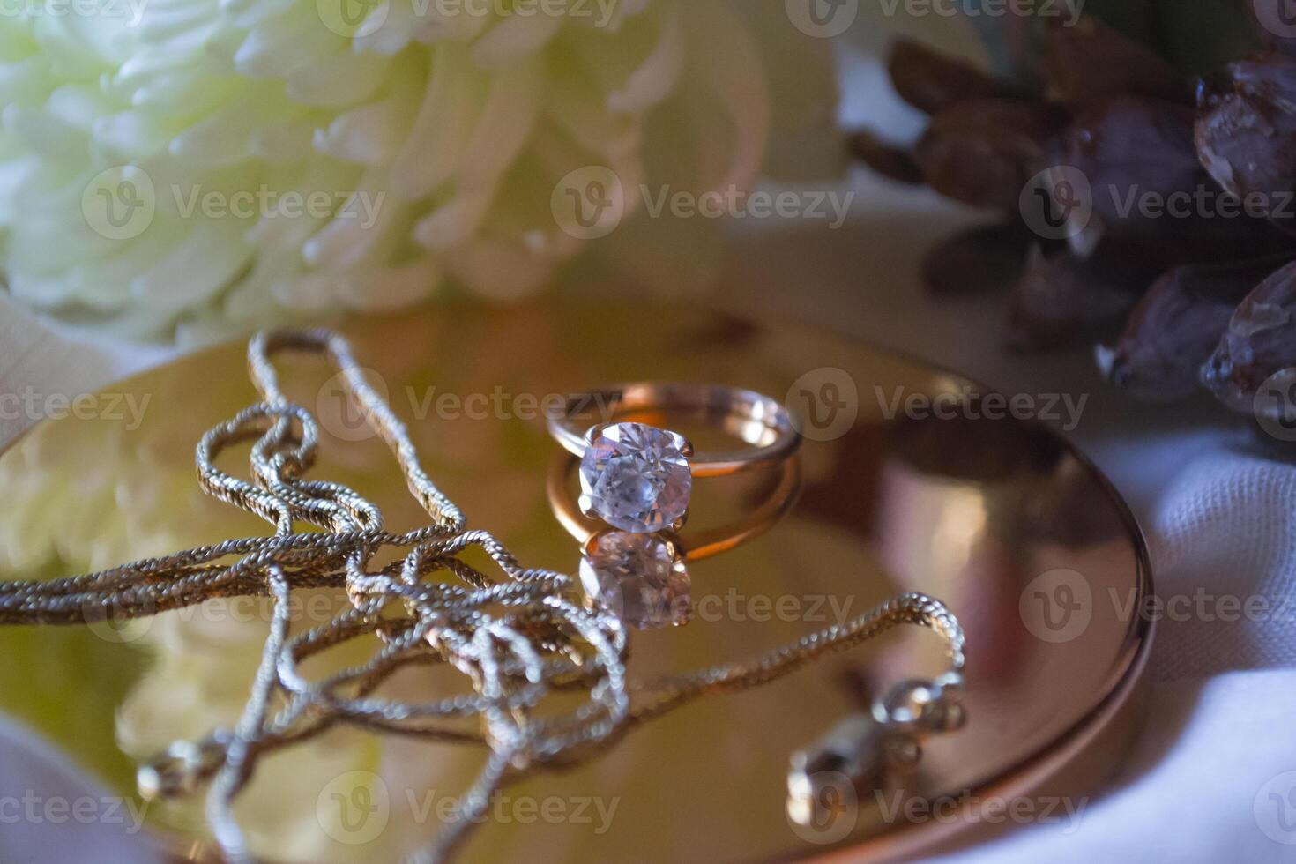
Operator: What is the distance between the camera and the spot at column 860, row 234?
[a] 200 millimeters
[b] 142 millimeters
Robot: a
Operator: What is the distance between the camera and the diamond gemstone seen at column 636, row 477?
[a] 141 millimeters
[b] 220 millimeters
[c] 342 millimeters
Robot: a
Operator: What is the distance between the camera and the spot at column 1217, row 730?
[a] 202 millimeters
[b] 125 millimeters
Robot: b
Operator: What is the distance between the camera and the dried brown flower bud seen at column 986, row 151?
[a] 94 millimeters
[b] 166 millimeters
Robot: b
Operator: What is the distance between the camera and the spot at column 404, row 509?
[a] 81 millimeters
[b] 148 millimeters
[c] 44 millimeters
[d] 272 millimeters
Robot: b
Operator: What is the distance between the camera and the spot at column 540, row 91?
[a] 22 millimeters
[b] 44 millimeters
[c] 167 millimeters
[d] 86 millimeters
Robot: c
